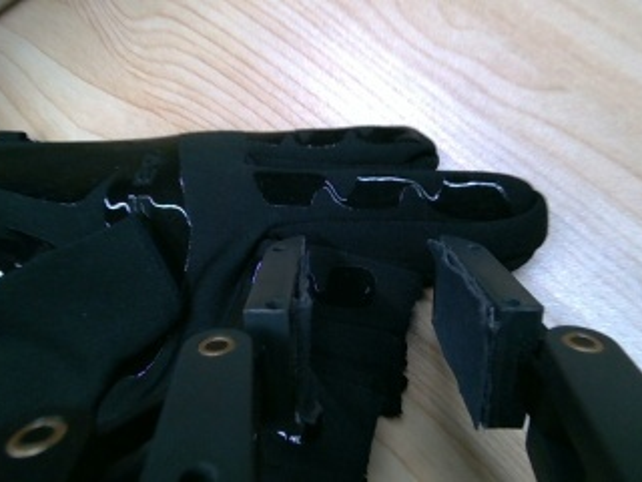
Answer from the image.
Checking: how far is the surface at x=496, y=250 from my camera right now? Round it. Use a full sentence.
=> Measured from the camera, the surface at x=496, y=250 is 9 centimeters away.
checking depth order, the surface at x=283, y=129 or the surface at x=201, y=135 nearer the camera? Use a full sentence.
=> In the depth comparison of the surface at x=283, y=129 and the surface at x=201, y=135, the closer one is the surface at x=201, y=135.
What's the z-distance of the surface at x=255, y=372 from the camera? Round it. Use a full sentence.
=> The distance from the camera to the surface at x=255, y=372 comes out to 6 centimeters.
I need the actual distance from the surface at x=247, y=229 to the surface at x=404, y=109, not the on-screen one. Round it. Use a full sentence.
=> Measured point to point, the surface at x=247, y=229 and the surface at x=404, y=109 are 7 centimeters apart.
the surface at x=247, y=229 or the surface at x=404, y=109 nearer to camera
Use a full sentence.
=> Between the surface at x=247, y=229 and the surface at x=404, y=109, the lens is nearest to the surface at x=247, y=229.
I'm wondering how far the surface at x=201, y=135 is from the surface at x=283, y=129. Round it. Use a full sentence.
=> The surface at x=283, y=129 and the surface at x=201, y=135 sit about 3 centimeters from each other.
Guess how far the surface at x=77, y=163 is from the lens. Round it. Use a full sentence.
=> The distance between the lens and the surface at x=77, y=163 is 12 centimeters.
